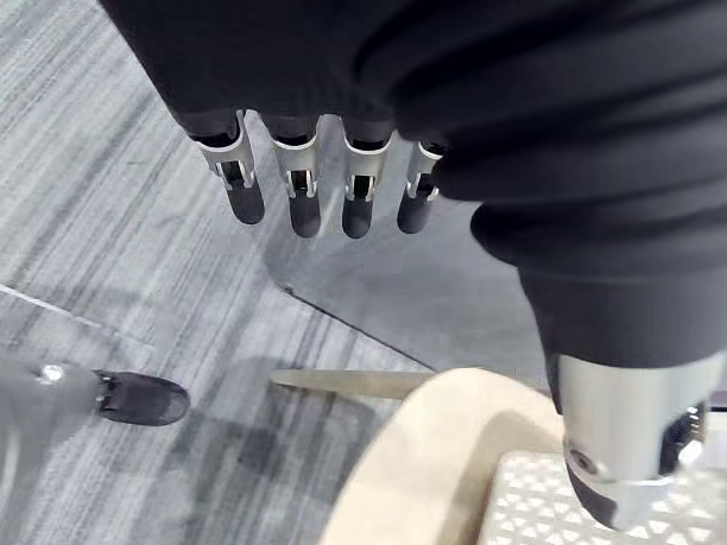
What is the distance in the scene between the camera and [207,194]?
2.027ft

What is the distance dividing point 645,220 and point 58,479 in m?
0.63

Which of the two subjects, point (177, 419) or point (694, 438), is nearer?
point (694, 438)

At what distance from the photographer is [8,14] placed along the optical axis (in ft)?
1.80

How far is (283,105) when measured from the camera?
7.2 cm

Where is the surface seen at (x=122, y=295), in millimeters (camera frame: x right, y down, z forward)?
(-349, 33, 526)

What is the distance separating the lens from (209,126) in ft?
0.34

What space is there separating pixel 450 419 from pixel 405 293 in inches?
11.15

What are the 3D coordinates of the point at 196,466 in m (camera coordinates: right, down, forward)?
(-0.241, 0.279, 0.512)

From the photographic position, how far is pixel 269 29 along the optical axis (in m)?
0.06

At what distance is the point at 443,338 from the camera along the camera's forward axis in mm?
608

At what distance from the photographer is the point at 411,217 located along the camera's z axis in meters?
0.16

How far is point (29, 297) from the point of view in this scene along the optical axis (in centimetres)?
47.9

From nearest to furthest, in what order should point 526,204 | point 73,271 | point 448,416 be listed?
point 526,204, point 448,416, point 73,271

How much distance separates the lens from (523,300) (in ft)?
1.43

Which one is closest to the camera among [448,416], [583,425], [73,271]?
[583,425]

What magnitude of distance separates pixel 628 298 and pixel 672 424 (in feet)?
0.10

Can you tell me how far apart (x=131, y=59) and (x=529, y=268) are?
0.78 metres

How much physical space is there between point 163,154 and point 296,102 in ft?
2.09

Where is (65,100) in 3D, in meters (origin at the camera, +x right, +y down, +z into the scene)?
(-0.451, -0.260, 0.557)

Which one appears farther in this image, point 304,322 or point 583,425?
point 304,322

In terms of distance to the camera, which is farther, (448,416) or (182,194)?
(182,194)

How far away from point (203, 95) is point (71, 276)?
57.2 centimetres
